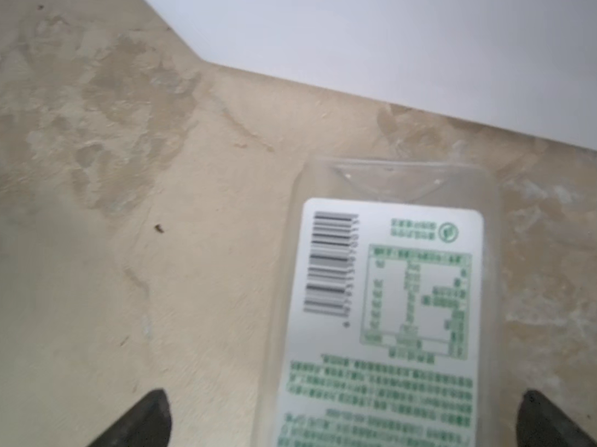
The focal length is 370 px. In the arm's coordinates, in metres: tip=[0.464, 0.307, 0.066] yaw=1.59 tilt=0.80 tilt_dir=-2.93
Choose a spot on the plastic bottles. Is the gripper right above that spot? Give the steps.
Plastic bottles: at (388, 342)
Spot straight below the gripper: (343, 421)
Offset right in the image ≈ 0.013 m
Offset up in the image ≈ 0.019 m
Image right, in the arm's axes = (cos(yaw), sin(yaw)) = (cos(1.59), sin(1.59)) = (-0.019, 1.000)
Image up, in the arm's axes = (-sin(yaw), cos(yaw)) = (-1.000, -0.019)
Move = offset right × image right + offset up × image up = 0.013 × (-0.019, 1.000) + 0.019 × (-1.000, -0.019) = (-0.019, 0.013) m
Target = tip + move = (0.464, 0.307) + (-0.019, 0.013) = (0.445, 0.320) m
Length of the move = √((-0.019)² + 0.013²) = 0.023 m
Lined up (within 0.02 m)? 0.023 ≥ 0.02, so no
